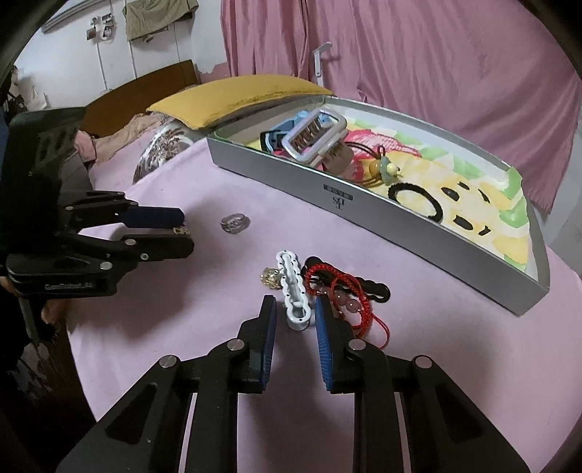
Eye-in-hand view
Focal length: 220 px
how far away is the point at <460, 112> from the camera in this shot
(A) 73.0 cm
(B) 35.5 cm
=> A
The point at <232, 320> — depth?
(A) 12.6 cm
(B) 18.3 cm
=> A
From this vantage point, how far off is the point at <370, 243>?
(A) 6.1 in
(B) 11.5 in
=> A
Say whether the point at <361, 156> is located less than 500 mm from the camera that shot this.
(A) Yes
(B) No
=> A
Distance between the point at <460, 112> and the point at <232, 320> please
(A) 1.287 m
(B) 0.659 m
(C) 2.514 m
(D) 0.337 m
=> A
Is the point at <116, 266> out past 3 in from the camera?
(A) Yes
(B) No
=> A
